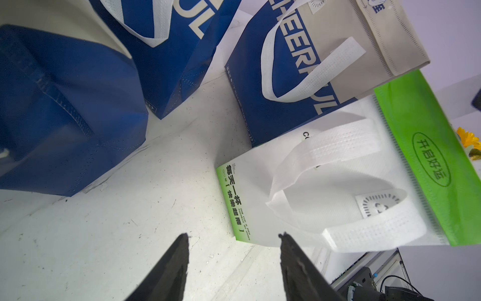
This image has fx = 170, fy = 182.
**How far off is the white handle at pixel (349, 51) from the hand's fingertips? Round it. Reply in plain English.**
roughly 23 cm

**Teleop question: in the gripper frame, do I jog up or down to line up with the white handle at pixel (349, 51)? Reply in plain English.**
It's up in the gripper's frame.

